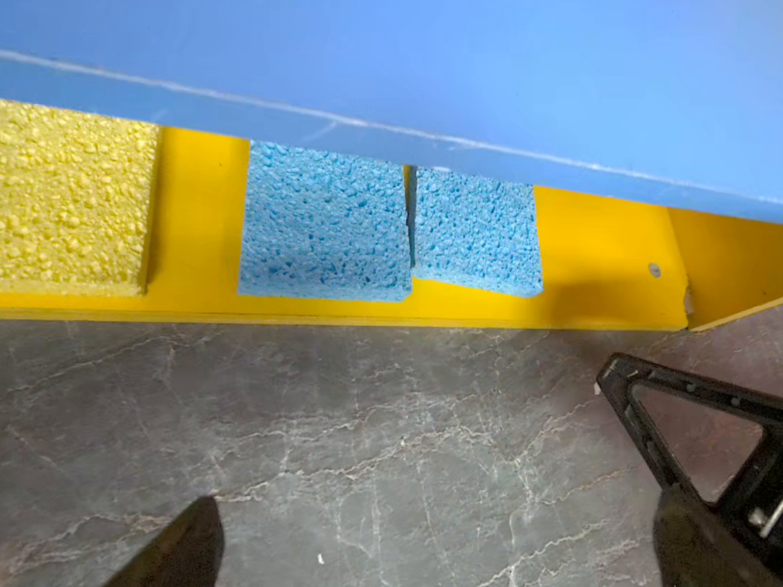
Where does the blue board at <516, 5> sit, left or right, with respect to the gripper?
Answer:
right
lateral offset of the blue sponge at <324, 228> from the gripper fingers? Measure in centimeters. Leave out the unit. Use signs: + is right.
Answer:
-5.3
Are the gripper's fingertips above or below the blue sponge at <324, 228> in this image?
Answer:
Below
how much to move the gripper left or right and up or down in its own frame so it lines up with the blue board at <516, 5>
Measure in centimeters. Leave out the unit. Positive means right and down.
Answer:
(2.4, -8.4)
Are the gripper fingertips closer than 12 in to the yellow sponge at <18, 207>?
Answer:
Yes
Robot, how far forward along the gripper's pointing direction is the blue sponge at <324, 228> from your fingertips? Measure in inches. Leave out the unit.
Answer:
5.4
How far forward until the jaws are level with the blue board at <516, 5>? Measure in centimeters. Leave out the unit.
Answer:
9.9
